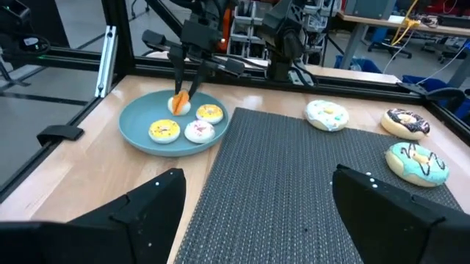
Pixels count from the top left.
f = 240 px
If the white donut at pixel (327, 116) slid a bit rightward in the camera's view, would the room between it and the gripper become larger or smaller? larger
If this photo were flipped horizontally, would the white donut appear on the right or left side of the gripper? left
